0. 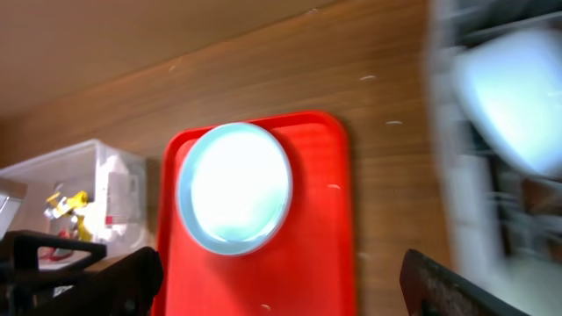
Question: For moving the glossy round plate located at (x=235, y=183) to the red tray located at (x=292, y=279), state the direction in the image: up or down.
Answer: down

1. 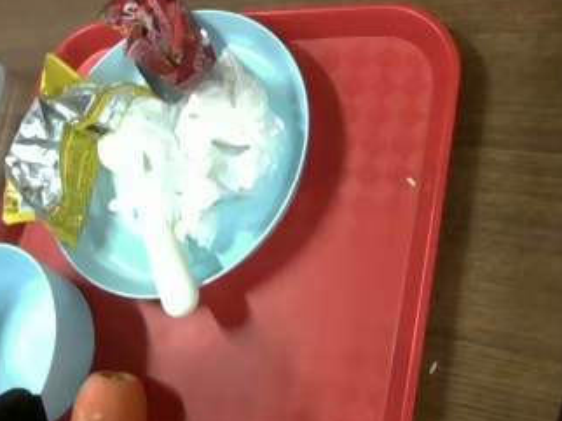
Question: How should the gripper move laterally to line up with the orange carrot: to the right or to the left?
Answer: left

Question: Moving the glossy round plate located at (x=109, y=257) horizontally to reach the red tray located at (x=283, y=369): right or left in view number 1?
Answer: right

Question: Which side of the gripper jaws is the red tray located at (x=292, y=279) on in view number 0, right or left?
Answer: right

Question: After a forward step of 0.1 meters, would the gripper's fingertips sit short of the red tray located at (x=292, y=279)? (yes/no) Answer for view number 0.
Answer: Yes.

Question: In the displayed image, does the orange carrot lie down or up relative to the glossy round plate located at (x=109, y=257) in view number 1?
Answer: down

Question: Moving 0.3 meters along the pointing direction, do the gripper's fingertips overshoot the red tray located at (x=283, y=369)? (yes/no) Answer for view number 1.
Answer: Yes.

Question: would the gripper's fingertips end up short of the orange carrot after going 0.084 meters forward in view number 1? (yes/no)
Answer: Yes.

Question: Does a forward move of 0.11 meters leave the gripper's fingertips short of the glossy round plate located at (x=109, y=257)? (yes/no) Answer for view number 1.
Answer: Yes.

